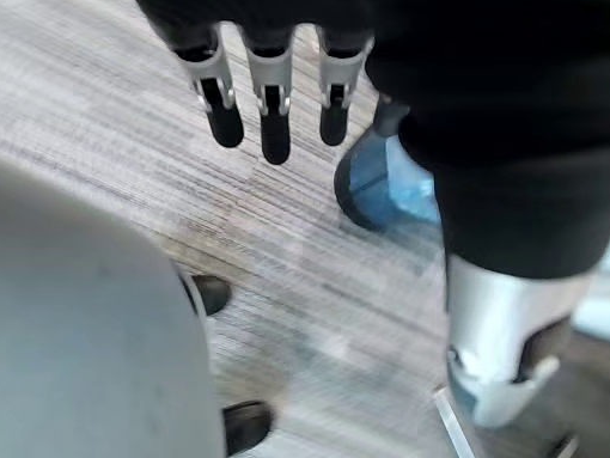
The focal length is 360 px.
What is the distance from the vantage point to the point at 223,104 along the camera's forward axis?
154mm

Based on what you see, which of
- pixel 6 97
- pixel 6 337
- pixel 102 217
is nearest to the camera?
pixel 6 337

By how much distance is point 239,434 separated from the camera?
51.9cm

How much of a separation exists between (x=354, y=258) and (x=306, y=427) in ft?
0.921

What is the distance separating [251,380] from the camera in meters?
0.564

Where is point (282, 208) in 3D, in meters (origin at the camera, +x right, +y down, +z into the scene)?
(-0.037, -0.035, 0.610)

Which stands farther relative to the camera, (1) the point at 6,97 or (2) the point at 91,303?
(1) the point at 6,97

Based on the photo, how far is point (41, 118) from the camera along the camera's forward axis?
0.527 metres

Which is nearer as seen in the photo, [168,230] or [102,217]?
[102,217]

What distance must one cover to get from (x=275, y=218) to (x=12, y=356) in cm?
50.5

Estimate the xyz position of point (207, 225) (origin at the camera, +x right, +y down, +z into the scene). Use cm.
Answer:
(-15.3, -0.6, 57.1)

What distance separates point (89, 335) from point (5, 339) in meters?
0.021

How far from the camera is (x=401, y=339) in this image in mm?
642

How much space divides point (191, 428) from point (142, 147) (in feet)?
1.668

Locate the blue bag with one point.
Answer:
[385, 178]

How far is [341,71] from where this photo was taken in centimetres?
12.6

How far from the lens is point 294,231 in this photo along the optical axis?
2.003 feet

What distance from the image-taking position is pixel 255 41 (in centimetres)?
10.3
